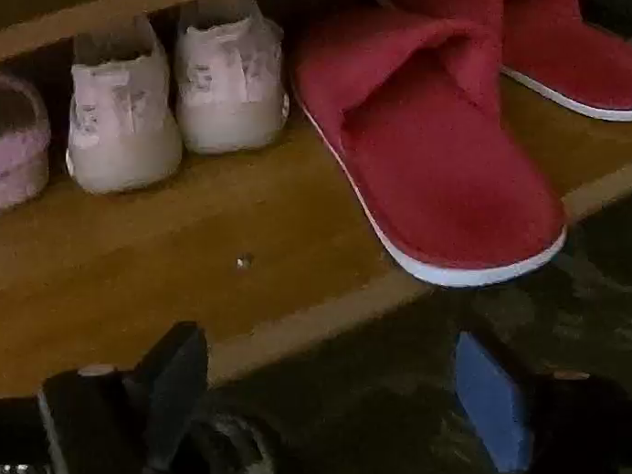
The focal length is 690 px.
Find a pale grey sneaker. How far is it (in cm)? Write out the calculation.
Pixel: (123, 144)
Opposite edges: (70, 114), (168, 96)
Apparent size = √((168 - 70)² + (114 - 96)²) = 100 px
True size ≈ 5.6 cm
Distance from the camera = focal length · true size / apparent size = 690 · 5.6 / 100 = 38.6 cm
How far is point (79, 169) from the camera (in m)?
0.357
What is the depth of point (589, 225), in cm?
60.7
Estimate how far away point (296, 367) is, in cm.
50.6
